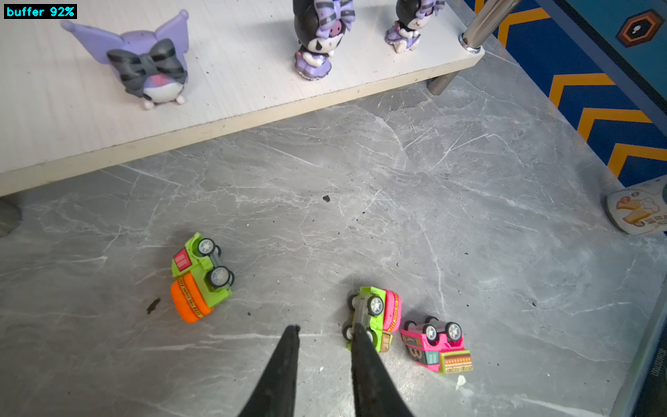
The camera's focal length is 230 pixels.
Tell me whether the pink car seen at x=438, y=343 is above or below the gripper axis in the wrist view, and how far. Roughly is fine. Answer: down: 9 centimeters
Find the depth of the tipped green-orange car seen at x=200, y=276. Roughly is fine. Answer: ~16 centimeters
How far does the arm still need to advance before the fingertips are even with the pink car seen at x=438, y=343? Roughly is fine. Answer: ~6 centimeters
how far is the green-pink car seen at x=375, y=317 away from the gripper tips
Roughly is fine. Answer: ~10 centimeters
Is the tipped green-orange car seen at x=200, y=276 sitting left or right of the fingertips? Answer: left
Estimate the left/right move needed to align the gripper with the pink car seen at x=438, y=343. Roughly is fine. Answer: right: 9 centimeters
